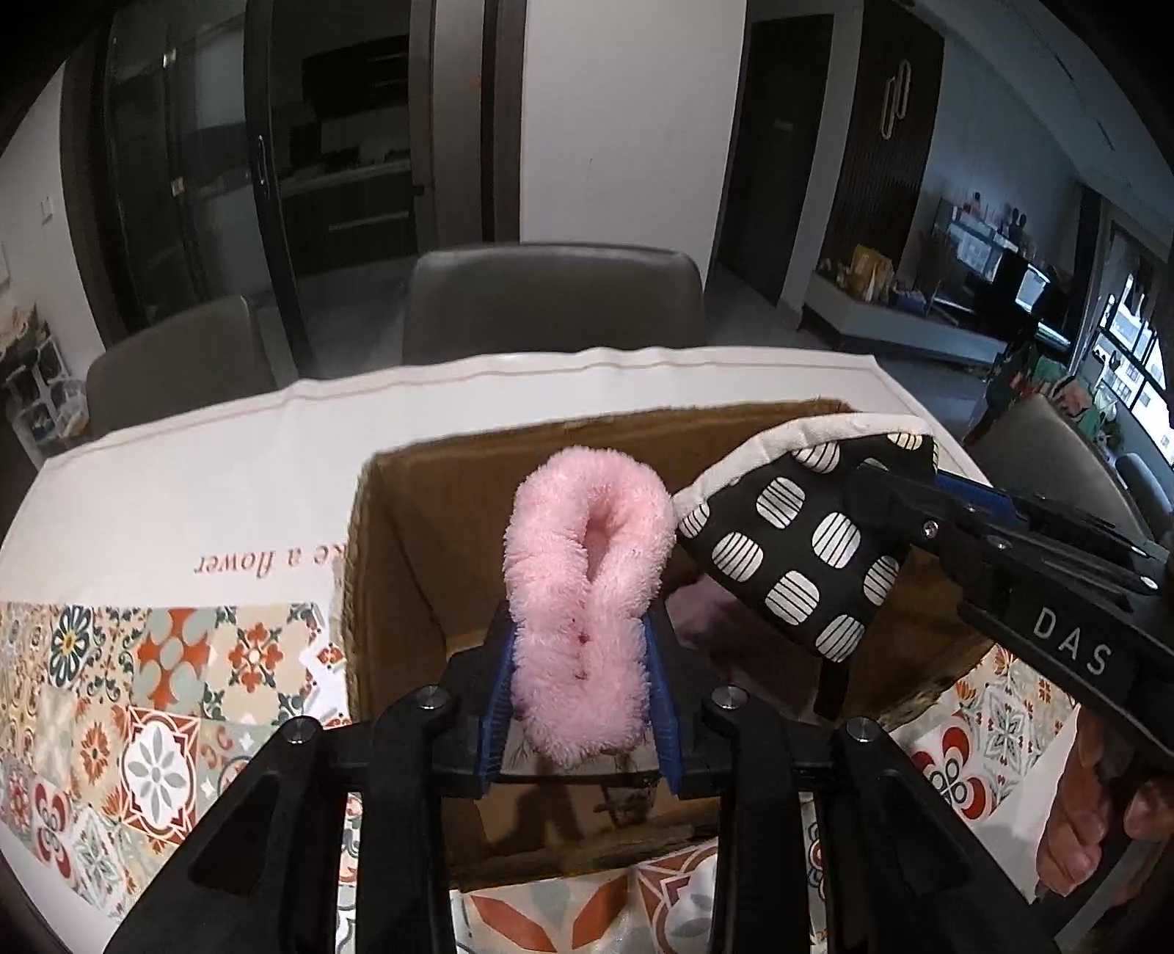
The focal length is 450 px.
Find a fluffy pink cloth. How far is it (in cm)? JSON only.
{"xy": [593, 525], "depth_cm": 12.3}
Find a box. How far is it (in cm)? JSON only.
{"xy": [422, 581], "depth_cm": 20.9}
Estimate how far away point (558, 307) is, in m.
0.491
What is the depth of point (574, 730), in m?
0.086
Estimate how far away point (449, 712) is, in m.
0.072
